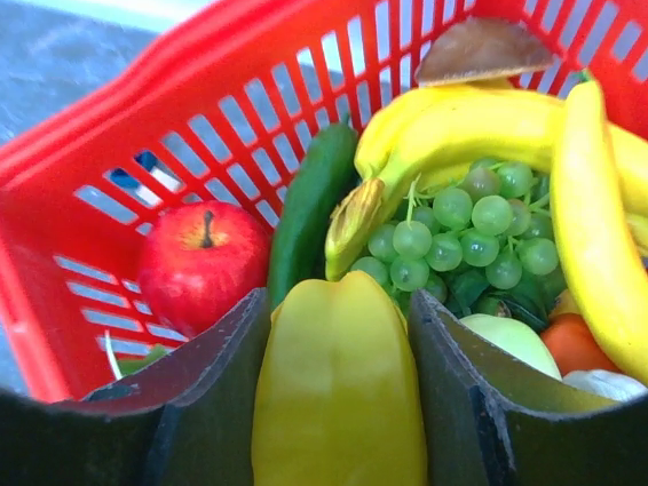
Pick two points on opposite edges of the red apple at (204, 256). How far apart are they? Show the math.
True size ≈ 7.2 cm
Endpoints: (145, 302), (254, 218)
Apparent size = √((254 - 145)² + (302 - 218)²) = 138 px
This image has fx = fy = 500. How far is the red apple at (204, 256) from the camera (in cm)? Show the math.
Distance from the camera = focal length · true size / apparent size = 500 · 7.2 / 138 = 26.1 cm
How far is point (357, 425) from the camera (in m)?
0.11
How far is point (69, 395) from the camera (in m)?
0.17
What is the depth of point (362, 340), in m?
0.12
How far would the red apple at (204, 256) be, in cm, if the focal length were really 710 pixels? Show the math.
Distance from the camera = focal length · true size / apparent size = 710 · 7.2 / 138 = 37.0 cm
